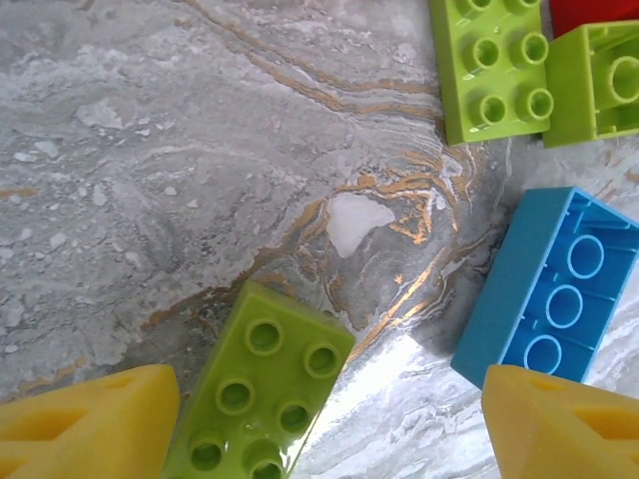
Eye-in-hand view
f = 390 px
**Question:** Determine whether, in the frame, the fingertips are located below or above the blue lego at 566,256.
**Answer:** below

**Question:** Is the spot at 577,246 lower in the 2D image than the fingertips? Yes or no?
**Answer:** no

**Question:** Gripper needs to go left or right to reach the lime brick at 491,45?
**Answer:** right

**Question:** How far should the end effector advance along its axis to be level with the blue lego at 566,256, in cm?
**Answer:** ~3.1 cm

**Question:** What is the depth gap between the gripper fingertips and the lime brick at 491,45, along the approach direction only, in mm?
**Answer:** ~58 mm

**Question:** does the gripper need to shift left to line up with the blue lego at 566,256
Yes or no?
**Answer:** no

